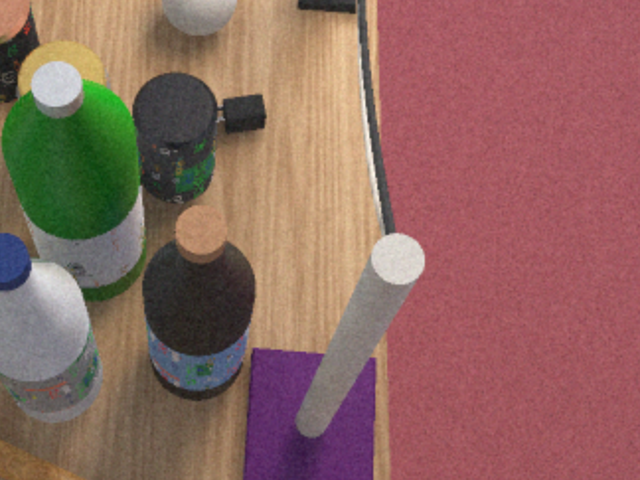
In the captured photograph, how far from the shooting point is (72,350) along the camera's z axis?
30.27 inches

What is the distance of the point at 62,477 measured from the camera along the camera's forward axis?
0.89 meters

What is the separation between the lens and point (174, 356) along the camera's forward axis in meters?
0.82

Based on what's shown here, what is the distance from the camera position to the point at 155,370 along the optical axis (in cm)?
92.7

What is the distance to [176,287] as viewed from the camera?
0.74 m

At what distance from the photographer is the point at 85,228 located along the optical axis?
2.614 ft

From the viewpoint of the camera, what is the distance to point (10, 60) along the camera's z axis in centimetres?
94.5
